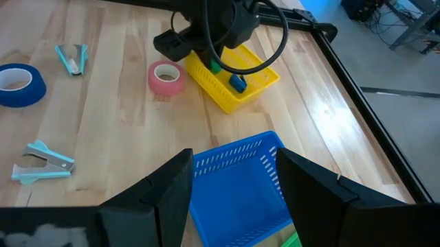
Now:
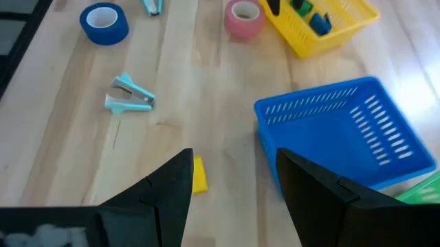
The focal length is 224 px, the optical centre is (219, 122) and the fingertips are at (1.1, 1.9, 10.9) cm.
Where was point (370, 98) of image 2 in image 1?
[272, 147]
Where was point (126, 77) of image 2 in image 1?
[40, 144]
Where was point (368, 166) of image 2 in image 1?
[274, 208]
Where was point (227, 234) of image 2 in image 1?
out of view
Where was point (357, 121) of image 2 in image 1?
[266, 166]
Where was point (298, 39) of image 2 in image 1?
[222, 99]
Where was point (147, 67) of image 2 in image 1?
[66, 130]
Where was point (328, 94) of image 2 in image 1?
[239, 148]
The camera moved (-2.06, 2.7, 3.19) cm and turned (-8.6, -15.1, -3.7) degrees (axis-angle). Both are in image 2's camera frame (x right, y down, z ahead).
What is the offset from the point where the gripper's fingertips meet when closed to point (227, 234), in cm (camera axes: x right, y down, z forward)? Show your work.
Match in image 1: out of view, so can't triangulate
Depth by eye ≈ 22.6 cm
Right of the camera ≈ 0.8 cm
Down from the camera ≈ 11.5 cm
From the fingertips = (right, down, depth) - fingertips = (0.8, 11.5, 22.6) - (1.1, 1.9, 10.9) = (-0.3, 9.6, 11.7) cm
If I closed now, would that point be between the fingertips? no
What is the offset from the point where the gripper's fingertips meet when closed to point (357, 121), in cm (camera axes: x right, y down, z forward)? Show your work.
Match in image 1: (266, 166)
Lens distortion: small
Without the rotation = (266, 166) rotated by (8.6, 15.1, 3.7) degrees = (329, 139)
Shift in x = 329 - 357 = -28 px
Pixels from centre = 329 - 219 = 110 px
Depth = (focal length · move right - pixels from centre · move ahead) / shift = (224 · (-2.06) - 110 · 3.19) / (-28) = (-461.44 - 350.9) / (-28) = -812.34 / (-28) = 29.0 cm
Right of the camera ≈ 18.0 cm
Down from the camera ≈ -0.2 cm
From the fingertips = (right, down, depth) - fingertips = (18.0, -0.2, 29.0) - (1.1, 1.9, 10.9) = (16.9, -2.1, 18.1) cm
If I closed now, would that point be between the fingertips? no
